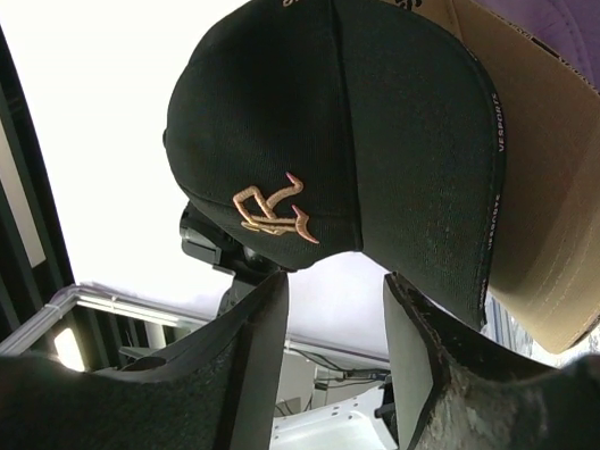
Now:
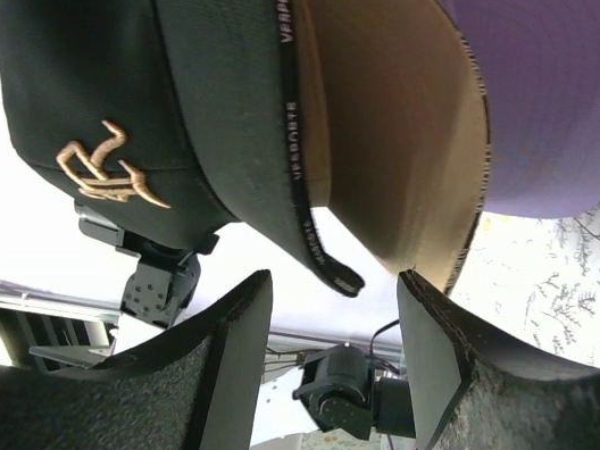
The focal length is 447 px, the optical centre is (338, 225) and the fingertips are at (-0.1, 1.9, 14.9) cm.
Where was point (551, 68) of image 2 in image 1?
out of view
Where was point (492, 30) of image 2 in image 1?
out of view
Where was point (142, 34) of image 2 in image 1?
[332, 109]
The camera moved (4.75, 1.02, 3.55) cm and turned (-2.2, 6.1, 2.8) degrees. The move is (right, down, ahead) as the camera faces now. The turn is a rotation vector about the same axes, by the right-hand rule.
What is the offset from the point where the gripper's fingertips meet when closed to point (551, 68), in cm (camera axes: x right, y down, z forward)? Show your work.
Same point in image 1: out of view, so can't triangulate
Estimated depth ~ 18.1 cm
Right of the camera ~ 8.8 cm
Down from the camera ~ -6.4 cm
From the fingertips = (right, down, depth) - fingertips = (8.8, -6.4, 18.1) - (-0.1, 1.9, 14.9) = (8.9, -8.3, 3.2) cm
Between the fingers? no
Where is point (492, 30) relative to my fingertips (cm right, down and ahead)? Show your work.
Same point in image 1: out of view, so can't triangulate
Estimated depth ~ 17.9 cm
Right of the camera ~ 6.3 cm
Down from the camera ~ -7.9 cm
From the fingertips = (right, down, depth) - fingertips = (6.3, -7.9, 17.9) - (-0.1, 1.9, 14.9) = (6.4, -9.8, 3.0) cm
Between the fingers? no
